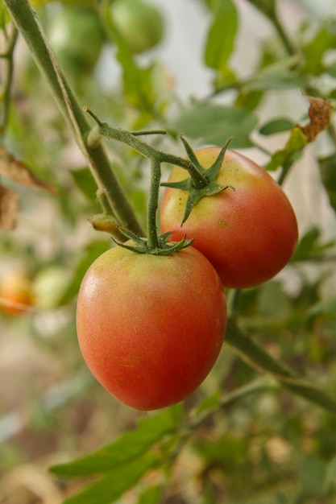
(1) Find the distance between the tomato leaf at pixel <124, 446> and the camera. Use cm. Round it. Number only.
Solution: 36
